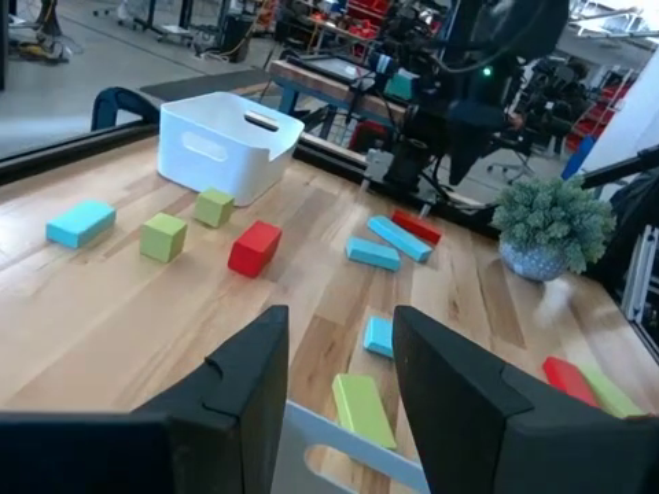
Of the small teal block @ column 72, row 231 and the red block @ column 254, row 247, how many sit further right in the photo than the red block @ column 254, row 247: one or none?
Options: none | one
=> none
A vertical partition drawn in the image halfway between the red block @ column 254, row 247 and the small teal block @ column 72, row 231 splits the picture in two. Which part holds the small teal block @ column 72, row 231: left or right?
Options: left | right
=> left
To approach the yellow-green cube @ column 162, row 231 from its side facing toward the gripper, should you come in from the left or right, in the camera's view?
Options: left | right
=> right
